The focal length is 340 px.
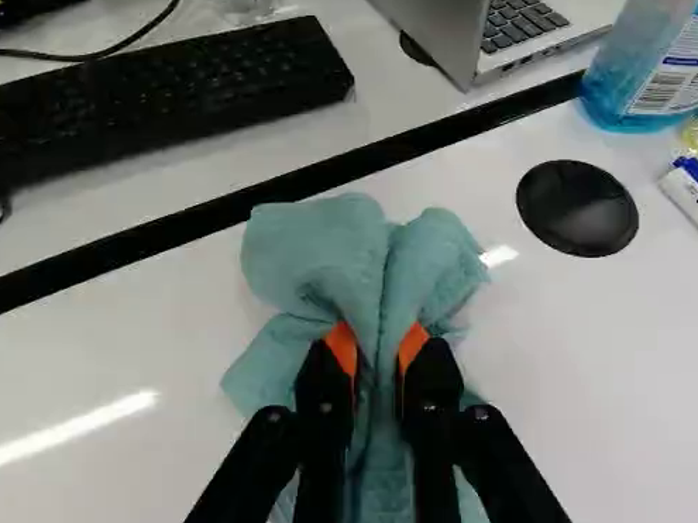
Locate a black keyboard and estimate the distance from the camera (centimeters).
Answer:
(127,106), 28.1 centimeters

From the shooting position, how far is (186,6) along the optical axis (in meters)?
0.398

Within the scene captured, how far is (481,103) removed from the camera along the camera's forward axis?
29.5 cm

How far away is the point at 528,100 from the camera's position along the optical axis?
0.306 meters

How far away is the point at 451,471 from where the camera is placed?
0.100m

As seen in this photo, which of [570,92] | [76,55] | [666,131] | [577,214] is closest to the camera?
[577,214]

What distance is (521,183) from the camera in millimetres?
258

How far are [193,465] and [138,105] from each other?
0.265m

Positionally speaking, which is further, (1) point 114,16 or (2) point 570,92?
(1) point 114,16

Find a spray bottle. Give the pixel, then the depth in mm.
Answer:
(683, 27), 196 mm

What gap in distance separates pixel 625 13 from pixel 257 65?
285 millimetres

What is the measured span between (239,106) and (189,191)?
0.255 ft

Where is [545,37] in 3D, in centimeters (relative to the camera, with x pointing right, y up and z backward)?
(18.3, 21.0, -30.3)

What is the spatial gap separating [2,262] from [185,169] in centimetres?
14.4

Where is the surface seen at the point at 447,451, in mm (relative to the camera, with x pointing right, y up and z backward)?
(32, -62, -105)

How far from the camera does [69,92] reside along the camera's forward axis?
295 mm

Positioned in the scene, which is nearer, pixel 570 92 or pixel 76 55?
pixel 570 92

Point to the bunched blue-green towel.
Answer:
(325,253)

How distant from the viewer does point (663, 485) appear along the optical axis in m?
0.162

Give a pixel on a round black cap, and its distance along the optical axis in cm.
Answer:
(577, 207), 24.2 cm

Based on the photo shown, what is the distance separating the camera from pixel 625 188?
249 millimetres
